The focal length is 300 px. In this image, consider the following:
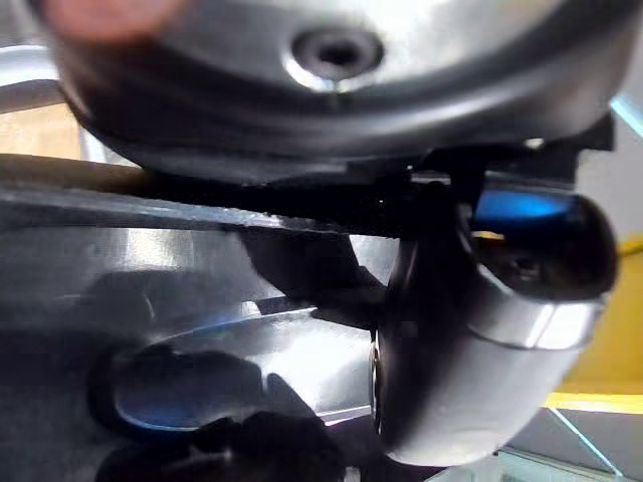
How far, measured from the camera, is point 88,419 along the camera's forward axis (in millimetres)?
137

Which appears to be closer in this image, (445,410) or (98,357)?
(445,410)

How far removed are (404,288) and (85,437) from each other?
165 millimetres

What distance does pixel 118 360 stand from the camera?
0.13 metres

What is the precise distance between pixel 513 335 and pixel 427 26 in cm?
4.9

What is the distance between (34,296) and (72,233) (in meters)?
0.03

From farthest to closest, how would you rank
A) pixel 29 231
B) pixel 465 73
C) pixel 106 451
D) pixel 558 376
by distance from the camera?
pixel 106 451 → pixel 29 231 → pixel 558 376 → pixel 465 73

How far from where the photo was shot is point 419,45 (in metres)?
0.04

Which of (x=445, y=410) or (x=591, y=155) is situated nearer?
(x=591, y=155)

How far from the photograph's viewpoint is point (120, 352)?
0.437 feet

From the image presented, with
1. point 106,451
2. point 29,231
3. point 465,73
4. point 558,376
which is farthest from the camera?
point 106,451

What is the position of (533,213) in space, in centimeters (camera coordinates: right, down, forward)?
(3.5, -0.8, 5.3)

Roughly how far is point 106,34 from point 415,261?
0.216 ft

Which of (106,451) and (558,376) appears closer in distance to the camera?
(558,376)

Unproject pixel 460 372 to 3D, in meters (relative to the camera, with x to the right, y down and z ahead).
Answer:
(0.026, 0.024, 0.063)

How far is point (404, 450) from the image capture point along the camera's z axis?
0.279 feet

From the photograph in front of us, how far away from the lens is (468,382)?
6.4cm

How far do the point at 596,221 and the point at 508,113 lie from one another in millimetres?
29

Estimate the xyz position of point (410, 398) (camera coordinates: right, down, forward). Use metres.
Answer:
(0.020, 0.036, 0.078)

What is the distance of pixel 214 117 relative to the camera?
0.157ft

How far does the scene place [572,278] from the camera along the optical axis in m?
0.05

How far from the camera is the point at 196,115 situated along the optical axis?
0.05 metres

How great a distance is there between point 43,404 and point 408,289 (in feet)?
0.54
